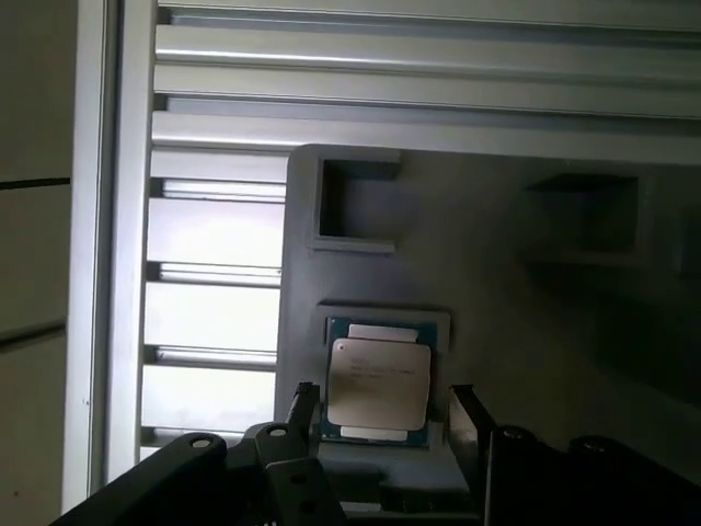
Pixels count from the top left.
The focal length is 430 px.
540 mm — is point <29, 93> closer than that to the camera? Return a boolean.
False
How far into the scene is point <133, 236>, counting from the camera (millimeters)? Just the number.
203
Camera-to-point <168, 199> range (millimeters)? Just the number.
202
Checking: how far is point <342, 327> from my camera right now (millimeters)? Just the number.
185
